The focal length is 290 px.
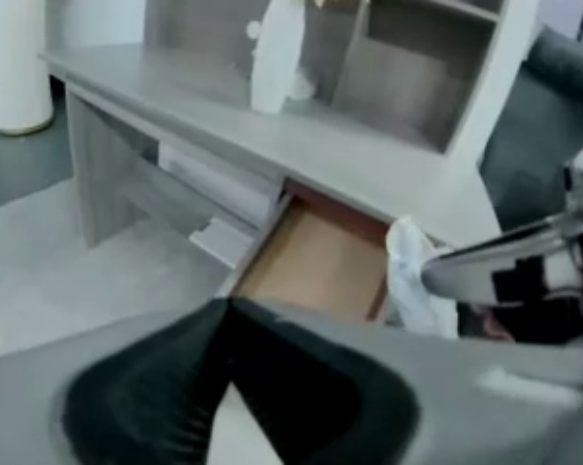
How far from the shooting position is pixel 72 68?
0.433m

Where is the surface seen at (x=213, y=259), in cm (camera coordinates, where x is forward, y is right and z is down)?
(113.0, -29.7, 11.2)

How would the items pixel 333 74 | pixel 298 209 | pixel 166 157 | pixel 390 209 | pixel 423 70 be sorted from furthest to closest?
pixel 166 157 > pixel 333 74 > pixel 423 70 > pixel 298 209 > pixel 390 209

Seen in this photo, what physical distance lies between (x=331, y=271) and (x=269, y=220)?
121 mm

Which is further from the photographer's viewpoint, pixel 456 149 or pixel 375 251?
pixel 456 149

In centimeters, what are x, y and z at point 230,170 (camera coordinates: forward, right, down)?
(45.2, -9.5, -9.7)

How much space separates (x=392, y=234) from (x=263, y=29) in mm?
382

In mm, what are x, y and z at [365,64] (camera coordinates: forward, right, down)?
(638, 196, -389)

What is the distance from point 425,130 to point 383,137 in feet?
0.672

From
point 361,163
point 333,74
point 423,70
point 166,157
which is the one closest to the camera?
point 361,163

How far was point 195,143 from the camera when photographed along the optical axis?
44.6 centimetres

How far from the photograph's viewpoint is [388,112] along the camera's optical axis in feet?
2.241

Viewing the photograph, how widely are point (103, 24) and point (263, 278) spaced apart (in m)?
1.212

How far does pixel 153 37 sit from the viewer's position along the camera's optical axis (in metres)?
0.697

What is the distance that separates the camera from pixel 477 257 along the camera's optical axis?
18.4 centimetres

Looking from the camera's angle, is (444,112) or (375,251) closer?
(375,251)

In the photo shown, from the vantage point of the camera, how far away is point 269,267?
45.2 cm

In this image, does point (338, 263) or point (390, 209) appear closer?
point (390, 209)

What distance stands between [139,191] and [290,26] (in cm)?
72.5

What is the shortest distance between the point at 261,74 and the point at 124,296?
0.835 m

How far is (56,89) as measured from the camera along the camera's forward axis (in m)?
1.157

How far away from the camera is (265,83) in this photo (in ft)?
1.474

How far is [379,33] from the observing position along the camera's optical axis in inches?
23.11
